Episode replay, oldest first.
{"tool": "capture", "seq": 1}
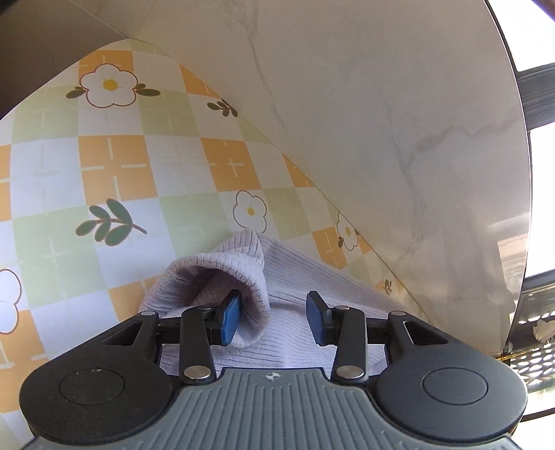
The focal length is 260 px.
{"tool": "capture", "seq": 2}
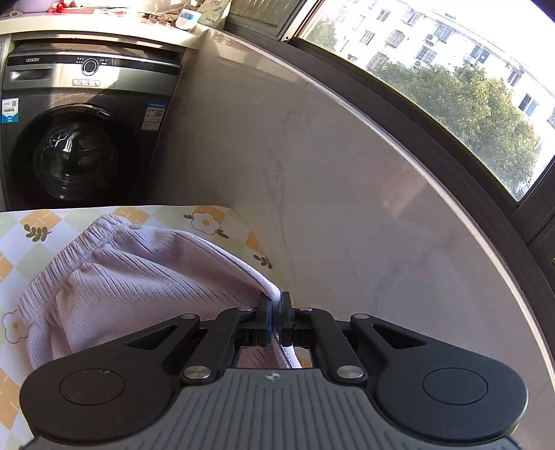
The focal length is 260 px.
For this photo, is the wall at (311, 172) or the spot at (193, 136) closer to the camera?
the wall at (311, 172)
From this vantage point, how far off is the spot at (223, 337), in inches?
about 3.0 inches
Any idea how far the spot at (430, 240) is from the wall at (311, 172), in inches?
about 7.2 inches
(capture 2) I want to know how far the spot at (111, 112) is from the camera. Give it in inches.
about 22.6 inches
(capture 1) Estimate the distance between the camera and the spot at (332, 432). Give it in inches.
about 1.6 inches
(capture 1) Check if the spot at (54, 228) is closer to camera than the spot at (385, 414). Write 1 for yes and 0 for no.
0
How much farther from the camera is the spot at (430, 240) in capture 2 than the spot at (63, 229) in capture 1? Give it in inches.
5.3 inches
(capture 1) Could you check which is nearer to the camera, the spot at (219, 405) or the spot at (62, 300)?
the spot at (219, 405)
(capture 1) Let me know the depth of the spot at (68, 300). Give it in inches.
about 3.6 inches
